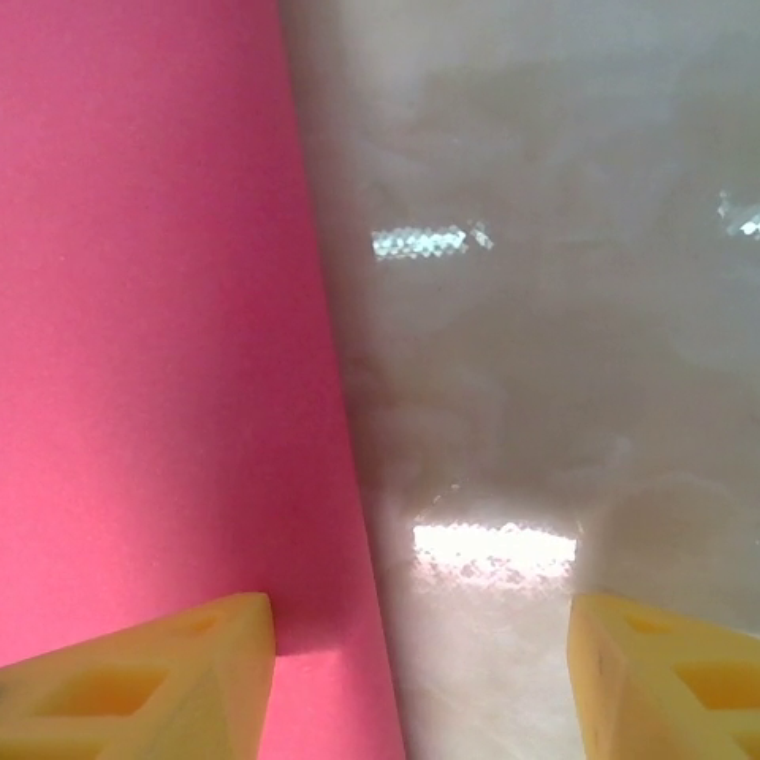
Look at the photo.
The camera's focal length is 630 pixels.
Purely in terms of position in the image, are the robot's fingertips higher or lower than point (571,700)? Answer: higher
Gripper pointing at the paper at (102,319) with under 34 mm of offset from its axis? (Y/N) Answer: N
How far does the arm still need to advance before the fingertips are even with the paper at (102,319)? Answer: ~1.2 cm
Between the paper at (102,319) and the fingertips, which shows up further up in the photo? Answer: the paper at (102,319)
